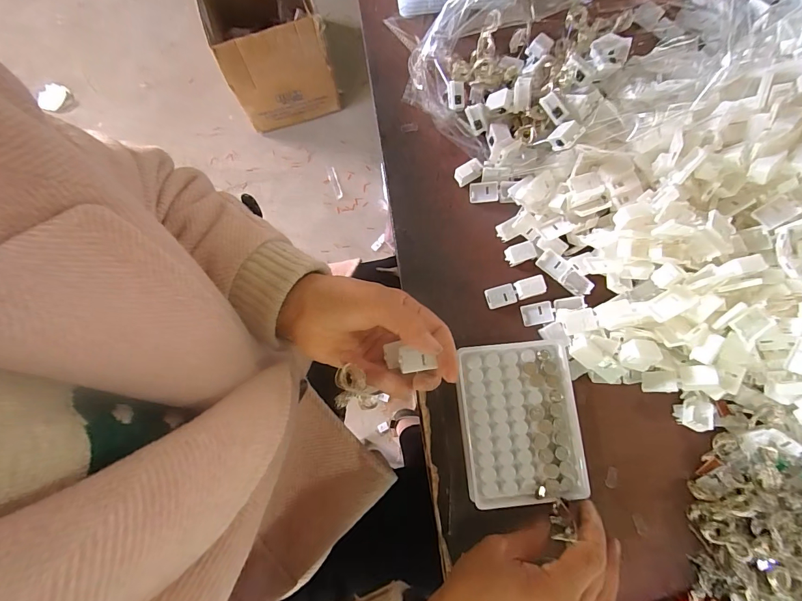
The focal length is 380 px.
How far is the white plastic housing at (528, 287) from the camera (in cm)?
36.4
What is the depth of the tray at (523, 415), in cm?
32.6
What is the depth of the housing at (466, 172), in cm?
38.2
